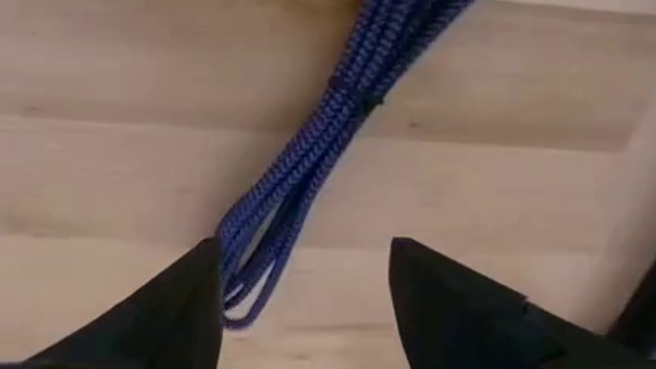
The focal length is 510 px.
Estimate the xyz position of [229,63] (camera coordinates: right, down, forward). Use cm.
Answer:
(-2.8, -3.5, 14.0)

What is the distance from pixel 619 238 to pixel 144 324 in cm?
19.5

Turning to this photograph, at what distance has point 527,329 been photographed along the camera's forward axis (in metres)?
0.071

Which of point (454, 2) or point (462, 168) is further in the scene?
point (462, 168)

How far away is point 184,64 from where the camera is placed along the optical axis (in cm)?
13.8

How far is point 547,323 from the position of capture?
0.238ft

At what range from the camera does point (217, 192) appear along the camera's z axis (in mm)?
164

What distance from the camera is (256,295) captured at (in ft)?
0.616

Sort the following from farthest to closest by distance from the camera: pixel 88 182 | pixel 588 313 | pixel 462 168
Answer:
pixel 588 313 > pixel 462 168 > pixel 88 182

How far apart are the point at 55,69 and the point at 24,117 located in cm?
1.9

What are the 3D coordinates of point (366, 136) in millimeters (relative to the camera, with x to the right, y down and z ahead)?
(12, -15, 161)

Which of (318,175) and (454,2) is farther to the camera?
(318,175)

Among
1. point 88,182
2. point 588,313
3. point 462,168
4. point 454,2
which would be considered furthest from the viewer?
point 588,313

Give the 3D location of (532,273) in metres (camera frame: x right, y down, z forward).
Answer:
(0.079, 0.035, 0.209)

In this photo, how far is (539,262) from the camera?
206 mm

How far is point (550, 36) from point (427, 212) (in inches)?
2.65

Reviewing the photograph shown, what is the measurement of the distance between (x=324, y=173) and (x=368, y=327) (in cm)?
8.6

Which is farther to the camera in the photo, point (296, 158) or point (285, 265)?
point (285, 265)

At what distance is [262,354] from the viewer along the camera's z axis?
0.694 ft

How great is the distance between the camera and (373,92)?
0.142 metres

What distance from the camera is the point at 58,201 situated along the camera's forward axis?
155 millimetres

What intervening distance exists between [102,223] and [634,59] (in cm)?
17.6

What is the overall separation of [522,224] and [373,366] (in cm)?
8.9
